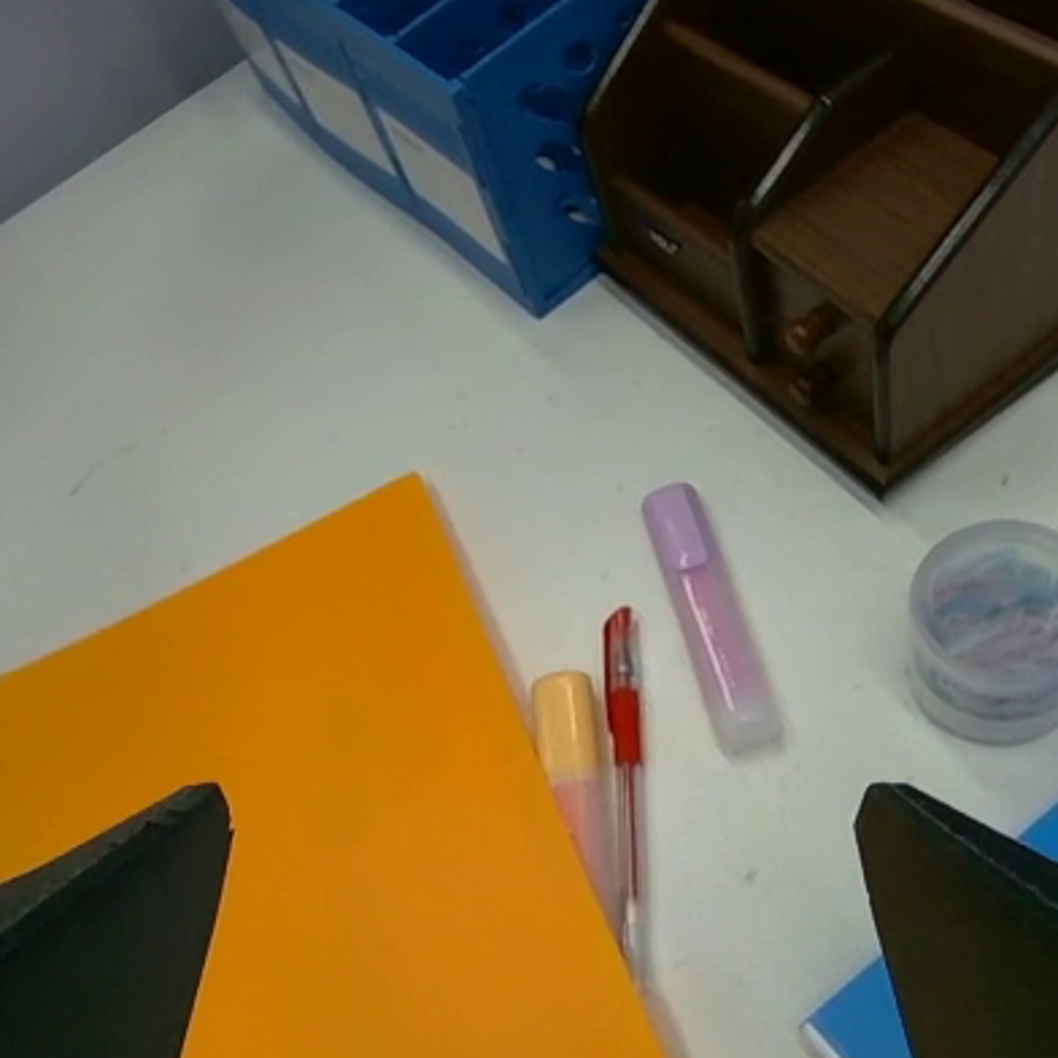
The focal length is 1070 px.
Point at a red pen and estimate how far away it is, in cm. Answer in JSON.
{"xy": [622, 630], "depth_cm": 41.6}
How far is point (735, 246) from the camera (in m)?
0.39
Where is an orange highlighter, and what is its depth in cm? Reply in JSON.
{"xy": [568, 716], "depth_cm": 39.6}
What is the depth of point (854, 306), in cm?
35.9
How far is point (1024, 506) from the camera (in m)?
0.40
